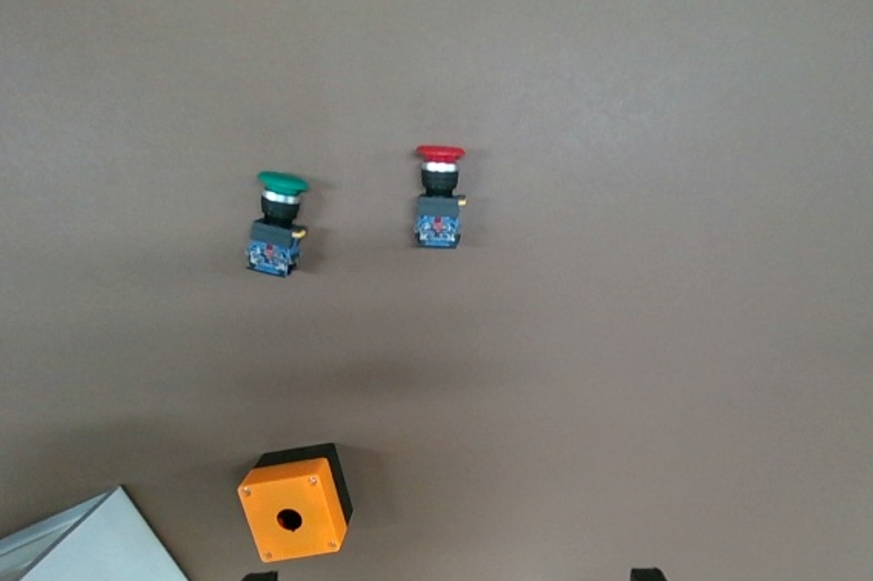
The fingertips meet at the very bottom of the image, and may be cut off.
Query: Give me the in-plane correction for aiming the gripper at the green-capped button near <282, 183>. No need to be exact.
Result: 6 inches to the left; 6 inches up.
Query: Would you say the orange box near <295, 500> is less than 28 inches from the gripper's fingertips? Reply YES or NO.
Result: YES.
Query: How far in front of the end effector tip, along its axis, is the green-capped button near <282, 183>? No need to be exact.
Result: ~13 inches.
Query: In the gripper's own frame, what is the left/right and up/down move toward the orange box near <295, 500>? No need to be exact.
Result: 6 inches to the left; 4 inches down.
